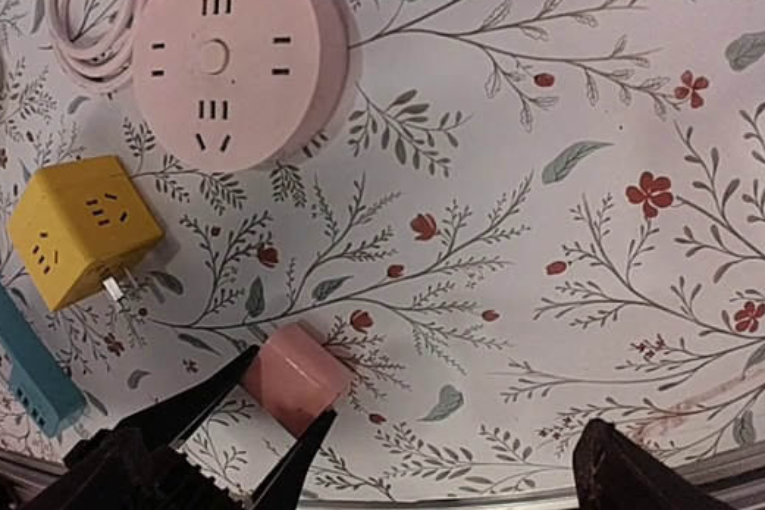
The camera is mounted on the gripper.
[request] Measuring in pixels up from the bottom edge of the photo, is the yellow plug at a greater height than the round pink socket hub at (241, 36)?
[reply] no
[request] Splitting the picture with one vertical line so the round pink socket hub and the yellow plug land on different sides, which side gets the yellow plug: right or left?
[reply] left
[request] Which of the yellow plug or the round pink socket hub survives longer if the picture is cropped upward from its bottom?
[reply] the round pink socket hub
[request] Along the camera's left-right direction, which way would the round pink socket hub have to move to get farther from the yellow plug: left or right?
[reply] right
